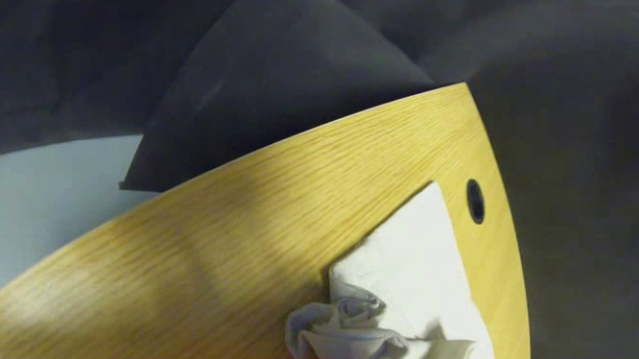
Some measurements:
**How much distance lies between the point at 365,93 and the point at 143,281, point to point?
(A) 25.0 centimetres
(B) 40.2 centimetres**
B

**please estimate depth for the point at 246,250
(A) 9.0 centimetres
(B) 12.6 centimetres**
B

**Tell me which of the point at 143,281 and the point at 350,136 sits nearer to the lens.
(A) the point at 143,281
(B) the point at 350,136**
A

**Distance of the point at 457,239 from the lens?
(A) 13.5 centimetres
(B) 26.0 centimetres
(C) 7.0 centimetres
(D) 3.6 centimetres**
B

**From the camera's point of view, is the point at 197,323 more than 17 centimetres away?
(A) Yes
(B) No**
B

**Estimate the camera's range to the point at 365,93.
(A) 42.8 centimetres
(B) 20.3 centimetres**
A

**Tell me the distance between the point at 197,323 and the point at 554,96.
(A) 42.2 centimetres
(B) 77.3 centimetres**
A

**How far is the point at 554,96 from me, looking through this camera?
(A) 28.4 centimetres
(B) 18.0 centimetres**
A

